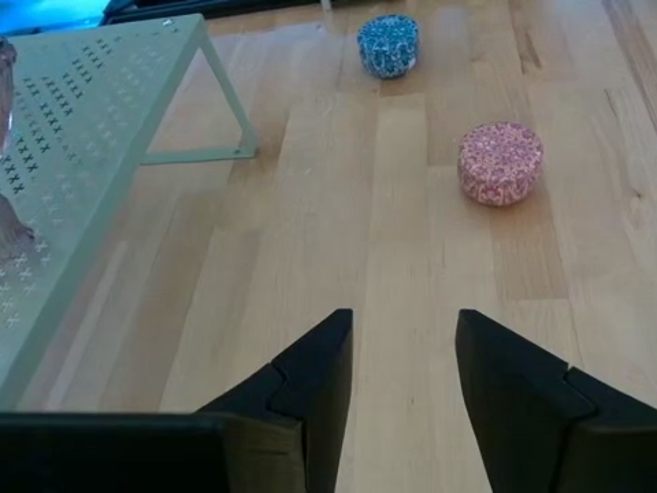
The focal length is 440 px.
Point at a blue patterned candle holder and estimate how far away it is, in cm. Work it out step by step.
Pixel: (390, 33)
Edge pixels: (360, 47), (418, 47)
Size in the image = 418 - 360 = 58 px
True size ≈ 5.8 cm
Depth = focal length · true size / size in the image = 440 · 5.8 / 58 = 44.0 cm
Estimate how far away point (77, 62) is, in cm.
32.0
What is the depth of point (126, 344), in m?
0.343
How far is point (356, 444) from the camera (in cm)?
27.5
